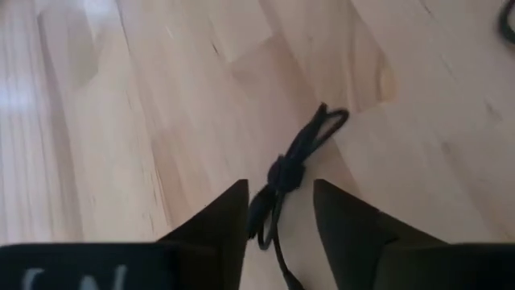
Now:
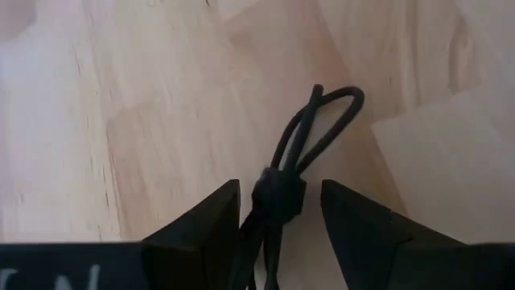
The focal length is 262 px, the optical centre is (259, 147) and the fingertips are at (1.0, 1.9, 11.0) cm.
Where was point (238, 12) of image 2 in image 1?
[238, 57]
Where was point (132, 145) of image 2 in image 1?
[170, 154]
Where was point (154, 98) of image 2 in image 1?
[184, 121]
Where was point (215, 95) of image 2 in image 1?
[226, 116]
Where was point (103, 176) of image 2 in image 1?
[151, 179]
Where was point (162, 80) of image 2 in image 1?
[188, 108]
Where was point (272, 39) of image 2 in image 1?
[262, 75]
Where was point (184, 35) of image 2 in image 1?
[202, 75]
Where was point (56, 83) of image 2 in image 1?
[114, 115]
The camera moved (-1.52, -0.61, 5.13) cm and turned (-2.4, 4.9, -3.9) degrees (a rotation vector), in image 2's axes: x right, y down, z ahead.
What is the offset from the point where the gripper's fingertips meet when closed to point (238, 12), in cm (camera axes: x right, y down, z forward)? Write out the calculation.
In image 1: (238, 57)
Lens distortion: small
Corrected for the turn = (238, 57) rotated by (2.4, -4.9, 3.9) degrees = (221, 42)
Shift in y = 42 − 12 = 30 px
Pixels from centre = 42 − 147 = -105 px
Depth = (focal length × move down − pixels from centre × move ahead) / shift = (262 × (-0.61) − (-105) × 5.13) / 30 = (-159.82 − (-538.65)) / 30 = 378.83 / 30 = 12.6 cm
Right of the camera = (x − centre x) × depth / focal length = (238 − 259) × 12.6 / 262 = -1.0 cm
Down from the camera = (y − centre y) × depth / focal length = (12 − 147) × 12.6 / 262 = -6.5 cm
Offset = (right, down, depth) − fingertips = (-1.0, -6.5, 12.6) − (1.0, 1.9, 11.0) = (-2.0, -8.4, 1.6) cm
Between the fingers? no
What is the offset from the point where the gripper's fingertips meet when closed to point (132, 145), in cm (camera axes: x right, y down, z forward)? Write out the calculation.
In image 1: (170, 154)
Lens distortion: small, but there's too little parallax to triangulate reliably
Depth ≈ 14.3 cm
Right of the camera = (x − centre x) × depth / focal length = (132 − 259) × 14.3 / 262 = -6.9 cm
Down from the camera = (y − centre y) × depth / focal length = (145 − 147) × 14.3 / 262 = -0.1 cm
Offset = (right, down, depth) − fingertips = (-6.9, -0.1, 14.3) − (1.0, 1.9, 11.0) = (-7.9, -2.0, 3.3) cm
Between the fingers? no
